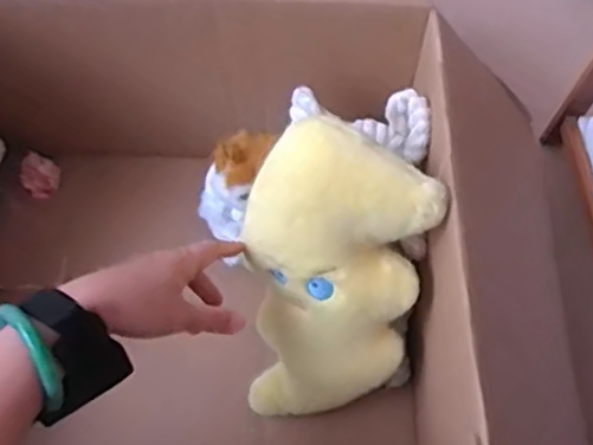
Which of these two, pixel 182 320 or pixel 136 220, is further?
pixel 136 220

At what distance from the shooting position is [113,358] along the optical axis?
1.661ft

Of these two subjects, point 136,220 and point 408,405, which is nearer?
point 408,405

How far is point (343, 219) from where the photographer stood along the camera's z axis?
1.798ft

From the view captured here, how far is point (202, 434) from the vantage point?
674 millimetres

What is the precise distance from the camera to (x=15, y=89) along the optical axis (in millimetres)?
780

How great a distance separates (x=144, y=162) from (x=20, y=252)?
0.181m

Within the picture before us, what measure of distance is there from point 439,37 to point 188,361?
37.0 cm

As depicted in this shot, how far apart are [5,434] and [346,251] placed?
0.882 feet

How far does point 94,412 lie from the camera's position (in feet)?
2.124

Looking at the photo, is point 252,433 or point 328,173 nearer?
point 328,173

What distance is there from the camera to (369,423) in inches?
27.07

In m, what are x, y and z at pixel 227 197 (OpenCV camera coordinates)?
(-0.068, -0.025, 0.721)

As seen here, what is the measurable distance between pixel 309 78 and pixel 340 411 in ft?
1.057

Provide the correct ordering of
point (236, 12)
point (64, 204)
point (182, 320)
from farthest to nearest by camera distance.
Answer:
point (64, 204) > point (236, 12) > point (182, 320)

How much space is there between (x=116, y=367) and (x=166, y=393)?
0.166 m

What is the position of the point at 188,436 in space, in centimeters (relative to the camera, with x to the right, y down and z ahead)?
(-9.9, 19.6, 67.1)

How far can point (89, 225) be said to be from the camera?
841 millimetres

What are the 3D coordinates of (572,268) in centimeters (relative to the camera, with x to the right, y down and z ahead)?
(30.9, 5.1, 79.4)

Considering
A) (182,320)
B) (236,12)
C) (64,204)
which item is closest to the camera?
(182,320)

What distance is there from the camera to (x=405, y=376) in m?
0.706

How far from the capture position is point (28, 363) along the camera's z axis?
1.449ft

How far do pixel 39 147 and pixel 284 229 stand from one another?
0.396m
